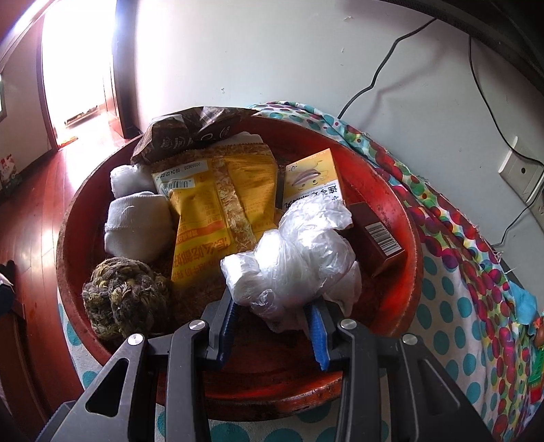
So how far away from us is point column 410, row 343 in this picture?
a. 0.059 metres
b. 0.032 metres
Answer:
a.
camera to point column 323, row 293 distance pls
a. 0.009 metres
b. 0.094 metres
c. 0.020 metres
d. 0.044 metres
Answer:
b.
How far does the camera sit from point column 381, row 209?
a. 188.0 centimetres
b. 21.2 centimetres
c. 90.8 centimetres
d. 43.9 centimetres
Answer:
b.
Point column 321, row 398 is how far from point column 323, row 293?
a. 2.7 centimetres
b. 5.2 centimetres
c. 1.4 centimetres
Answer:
b.
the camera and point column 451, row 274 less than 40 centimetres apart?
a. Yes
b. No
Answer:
a.
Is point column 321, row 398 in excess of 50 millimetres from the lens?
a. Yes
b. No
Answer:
a.
